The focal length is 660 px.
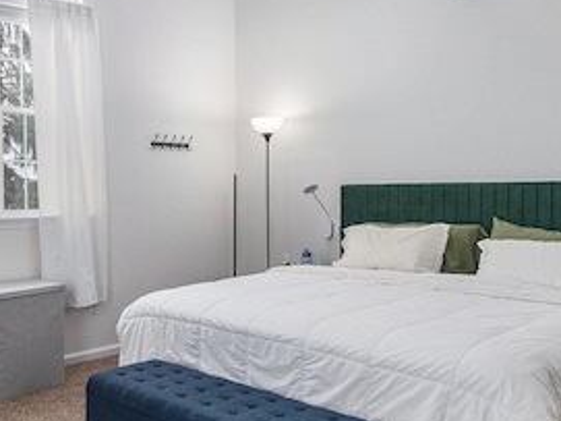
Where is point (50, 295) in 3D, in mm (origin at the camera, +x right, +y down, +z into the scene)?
(-1412, 521, 3855)

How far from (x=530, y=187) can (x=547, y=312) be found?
1.33 metres

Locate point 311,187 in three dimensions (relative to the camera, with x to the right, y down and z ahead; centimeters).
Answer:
(21, -17, 502)

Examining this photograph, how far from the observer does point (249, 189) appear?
5460 mm

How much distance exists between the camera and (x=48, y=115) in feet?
13.4

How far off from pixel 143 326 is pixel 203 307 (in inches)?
15.3

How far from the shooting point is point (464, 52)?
432cm

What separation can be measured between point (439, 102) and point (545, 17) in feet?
2.48

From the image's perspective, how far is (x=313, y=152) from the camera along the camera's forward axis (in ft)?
16.5

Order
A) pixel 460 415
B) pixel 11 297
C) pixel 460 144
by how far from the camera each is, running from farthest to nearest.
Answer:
1. pixel 460 144
2. pixel 11 297
3. pixel 460 415

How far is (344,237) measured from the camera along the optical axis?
461 centimetres

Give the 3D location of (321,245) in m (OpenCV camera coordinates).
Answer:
(0.29, 0.26, 5.03)

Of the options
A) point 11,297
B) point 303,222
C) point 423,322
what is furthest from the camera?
point 303,222

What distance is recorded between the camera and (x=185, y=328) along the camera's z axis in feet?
9.55

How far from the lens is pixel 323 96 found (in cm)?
498

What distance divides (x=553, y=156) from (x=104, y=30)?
2.95 m

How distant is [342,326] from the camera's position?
8.28 feet

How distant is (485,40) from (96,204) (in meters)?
2.67

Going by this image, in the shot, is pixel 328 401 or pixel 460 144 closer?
pixel 328 401

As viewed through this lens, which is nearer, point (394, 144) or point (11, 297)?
point (11, 297)

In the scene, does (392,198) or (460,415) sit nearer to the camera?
(460,415)

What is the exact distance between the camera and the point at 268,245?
535 centimetres

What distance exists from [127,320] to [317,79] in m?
2.59
